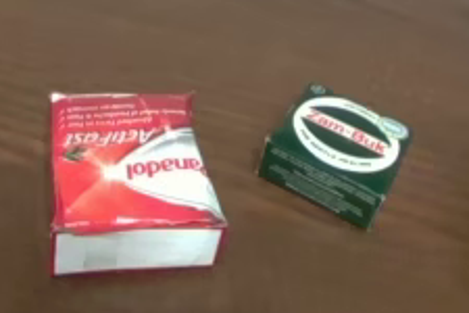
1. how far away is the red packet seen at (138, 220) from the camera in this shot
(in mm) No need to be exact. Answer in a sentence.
The red packet seen at (138, 220) sits about 267 millimetres away.
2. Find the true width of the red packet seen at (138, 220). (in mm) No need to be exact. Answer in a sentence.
It's about 63 millimetres across.
